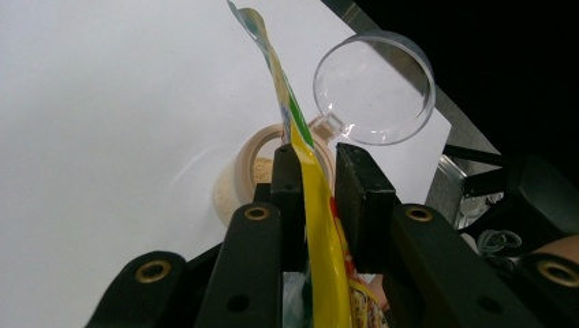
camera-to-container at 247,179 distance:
20.1 cm
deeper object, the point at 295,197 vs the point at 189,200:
The point at 189,200
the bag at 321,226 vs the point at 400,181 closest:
The bag at 321,226
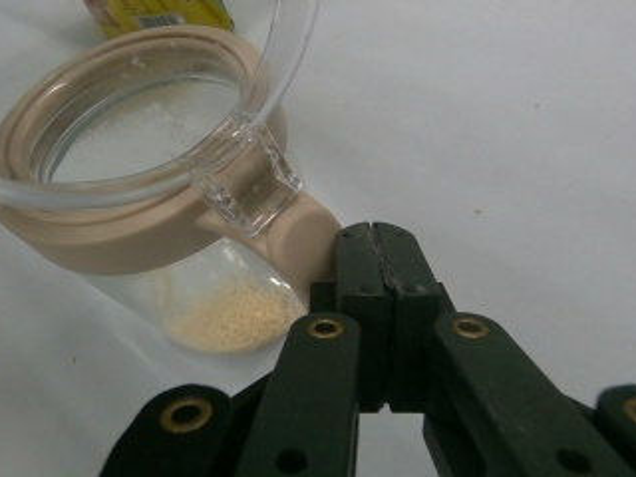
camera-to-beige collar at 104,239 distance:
9.7 cm
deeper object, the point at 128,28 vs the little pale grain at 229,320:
The point at 128,28
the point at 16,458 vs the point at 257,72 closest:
The point at 257,72
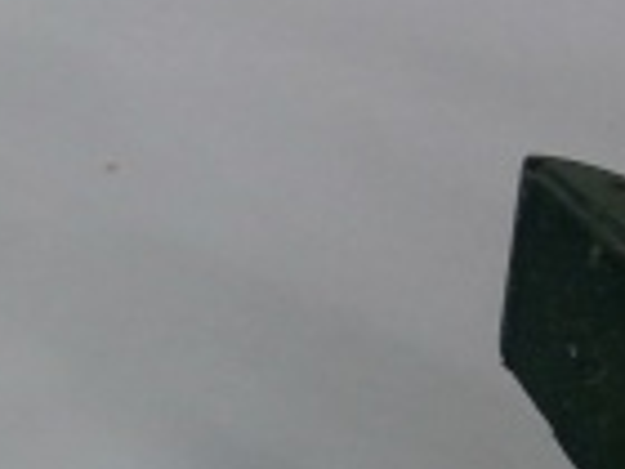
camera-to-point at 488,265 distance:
18.6 cm
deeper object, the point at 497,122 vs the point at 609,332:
The point at 497,122
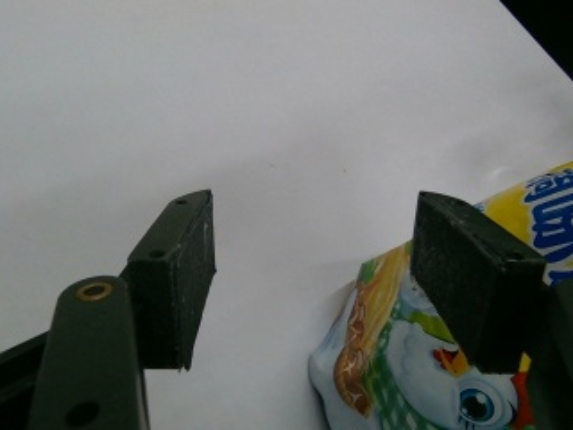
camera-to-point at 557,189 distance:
13.2 cm
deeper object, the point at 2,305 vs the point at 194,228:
The point at 2,305
